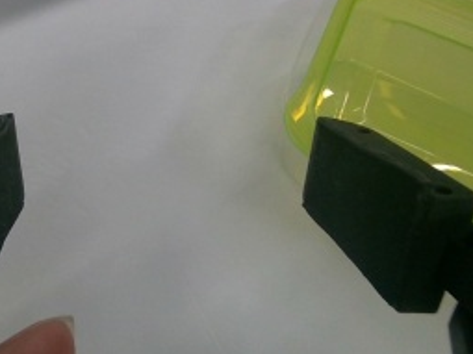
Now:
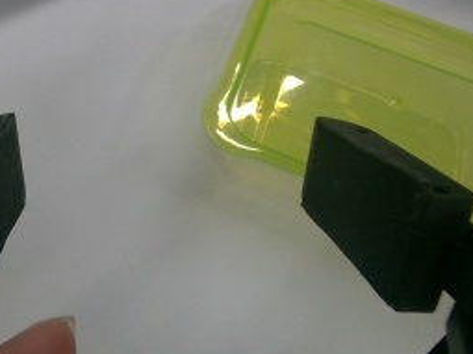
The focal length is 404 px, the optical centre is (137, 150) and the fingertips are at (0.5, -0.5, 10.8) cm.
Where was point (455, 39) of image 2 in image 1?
out of view
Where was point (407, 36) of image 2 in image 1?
out of view
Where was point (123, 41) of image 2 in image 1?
[184, 31]
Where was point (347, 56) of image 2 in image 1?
[442, 60]
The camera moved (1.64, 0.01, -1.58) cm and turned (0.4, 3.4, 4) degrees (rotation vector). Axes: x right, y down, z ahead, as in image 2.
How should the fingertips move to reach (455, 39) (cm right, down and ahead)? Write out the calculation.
Same point in image 1: out of view, so can't triangulate
Depth by eye ~ 19.7 cm
Right of the camera ~ 15.7 cm
Down from the camera ~ -5.5 cm
From the fingertips = (right, down, depth) - fingertips = (15.7, -5.5, 19.7) - (0.5, -0.5, 10.8) = (15.2, -5.0, 8.9) cm
If I closed now, would that point be between the fingertips? no
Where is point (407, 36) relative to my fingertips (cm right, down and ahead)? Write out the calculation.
Same point in image 1: out of view, so can't triangulate
Depth by eye ~ 19.9 cm
Right of the camera = (x - centre x) * depth / focal length = (407 - 137) * 19.9 / 404 = 13.3 cm
Down from the camera = (y - centre y) * depth / focal length = (36 - 150) * 19.9 / 404 = -5.6 cm
From the fingertips = (right, down, depth) - fingertips = (13.3, -5.6, 19.9) - (0.5, -0.5, 10.8) = (12.8, -5.1, 9.1) cm
If I closed now, would that point be between the fingertips? no
